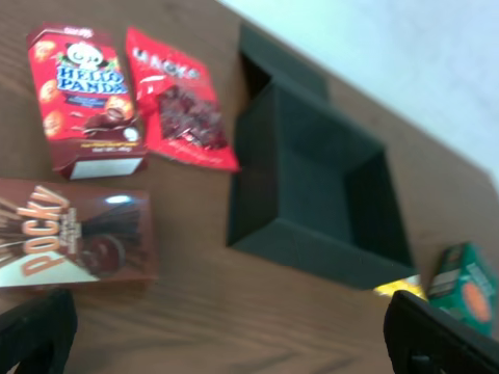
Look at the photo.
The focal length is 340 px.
### How wide is the Hello Panda pack @ (85, 105), for grasping purposes? [m]
0.076 m

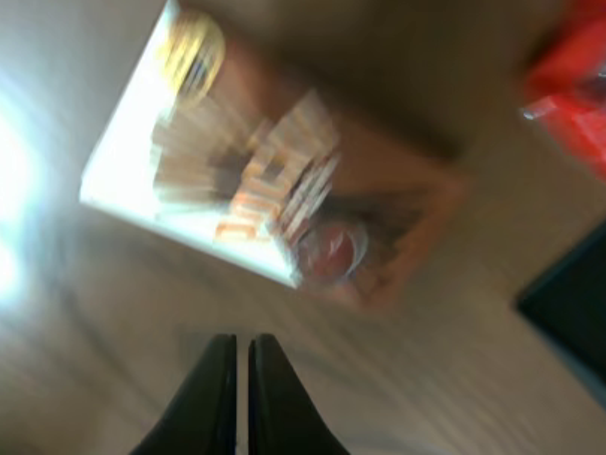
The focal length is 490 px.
### How wide is the brown stick-biscuit box, for grasping purposes? [m]
0.078 m

